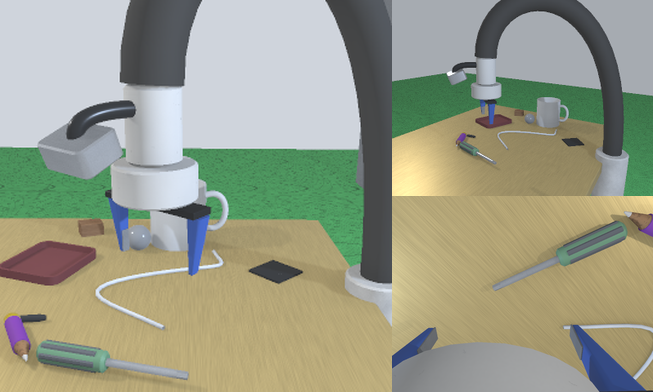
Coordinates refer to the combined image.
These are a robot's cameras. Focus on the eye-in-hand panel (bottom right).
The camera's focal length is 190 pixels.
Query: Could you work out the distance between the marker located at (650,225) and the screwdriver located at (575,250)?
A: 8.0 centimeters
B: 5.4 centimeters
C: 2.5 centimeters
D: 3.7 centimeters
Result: A: 8.0 centimeters
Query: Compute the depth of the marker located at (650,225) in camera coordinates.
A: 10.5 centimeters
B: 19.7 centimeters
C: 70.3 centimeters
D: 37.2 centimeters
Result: B: 19.7 centimeters
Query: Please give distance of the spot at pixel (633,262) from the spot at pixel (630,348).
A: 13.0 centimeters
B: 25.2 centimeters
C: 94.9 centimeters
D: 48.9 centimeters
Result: A: 13.0 centimeters
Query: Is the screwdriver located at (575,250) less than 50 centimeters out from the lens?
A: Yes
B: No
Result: A: Yes
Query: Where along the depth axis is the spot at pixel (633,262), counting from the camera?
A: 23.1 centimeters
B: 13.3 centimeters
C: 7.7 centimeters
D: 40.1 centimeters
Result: A: 23.1 centimeters
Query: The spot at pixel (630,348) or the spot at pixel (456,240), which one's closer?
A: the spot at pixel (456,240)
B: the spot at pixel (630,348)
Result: A: the spot at pixel (456,240)
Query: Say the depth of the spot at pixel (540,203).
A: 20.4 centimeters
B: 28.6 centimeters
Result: A: 20.4 centimeters
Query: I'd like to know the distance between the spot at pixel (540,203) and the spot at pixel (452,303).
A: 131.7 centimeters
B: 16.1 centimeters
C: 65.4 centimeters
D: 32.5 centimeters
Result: B: 16.1 centimeters
